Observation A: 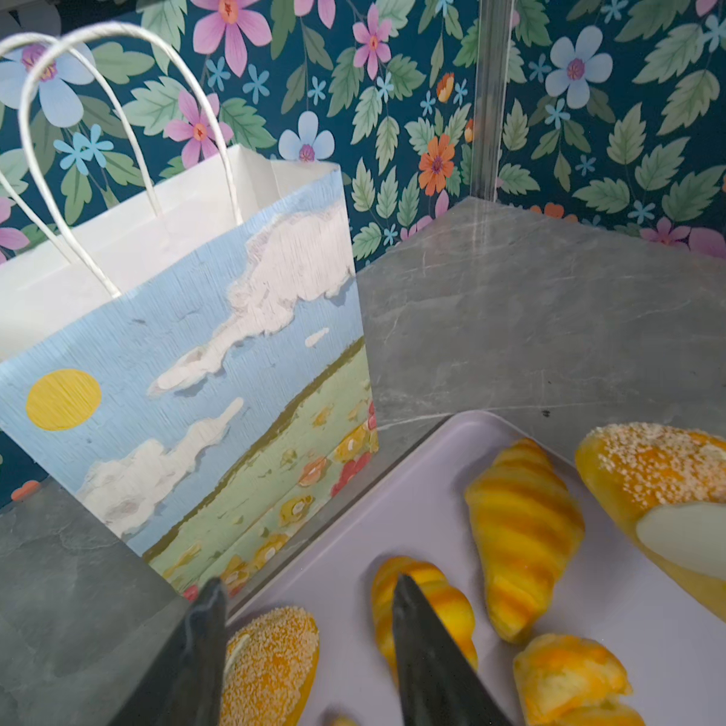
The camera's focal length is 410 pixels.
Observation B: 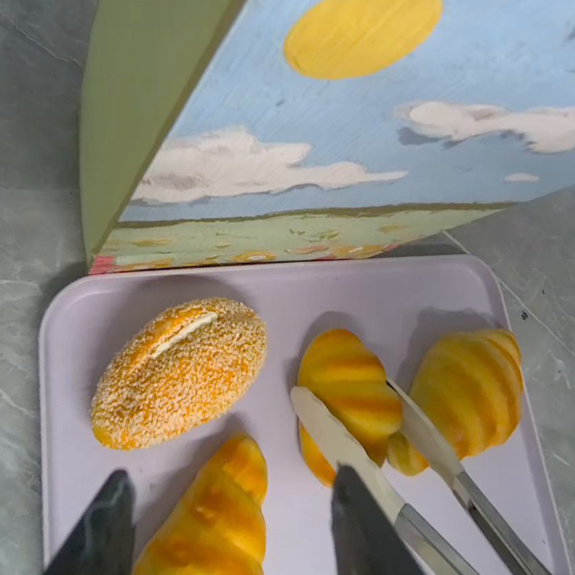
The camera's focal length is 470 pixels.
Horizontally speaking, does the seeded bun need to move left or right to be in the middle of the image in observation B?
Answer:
right
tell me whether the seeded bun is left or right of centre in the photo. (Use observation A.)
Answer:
right
